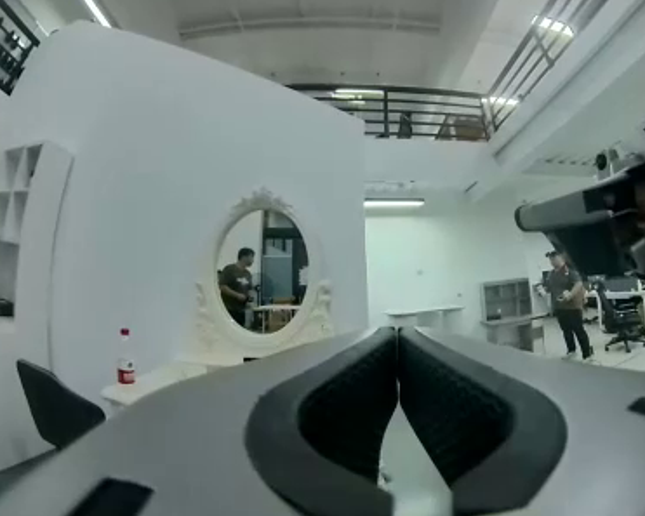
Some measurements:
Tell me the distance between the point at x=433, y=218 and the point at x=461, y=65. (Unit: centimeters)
298.0 centimeters
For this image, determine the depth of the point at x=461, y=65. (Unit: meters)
3.444 meters
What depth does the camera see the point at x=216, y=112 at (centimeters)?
138.3 centimeters
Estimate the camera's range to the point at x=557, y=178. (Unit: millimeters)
2612 millimeters
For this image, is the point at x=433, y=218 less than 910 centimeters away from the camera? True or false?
True
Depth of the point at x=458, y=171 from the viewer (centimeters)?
286.3 centimeters
